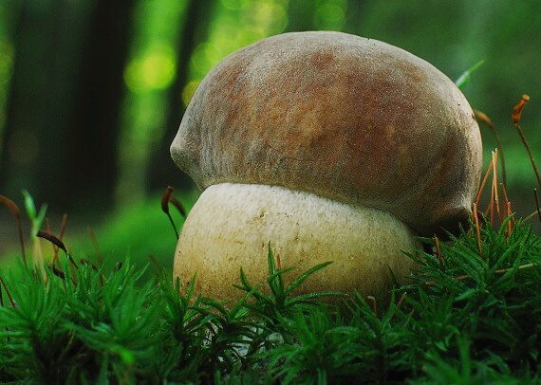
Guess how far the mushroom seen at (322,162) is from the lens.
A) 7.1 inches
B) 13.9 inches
A)
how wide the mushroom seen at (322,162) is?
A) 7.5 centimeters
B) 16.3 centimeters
A)
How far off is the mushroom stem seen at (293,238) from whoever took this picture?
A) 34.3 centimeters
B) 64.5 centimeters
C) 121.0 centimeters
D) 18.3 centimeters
D)
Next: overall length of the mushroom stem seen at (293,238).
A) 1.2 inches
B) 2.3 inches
B)
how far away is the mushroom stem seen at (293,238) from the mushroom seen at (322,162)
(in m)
0.020 meters
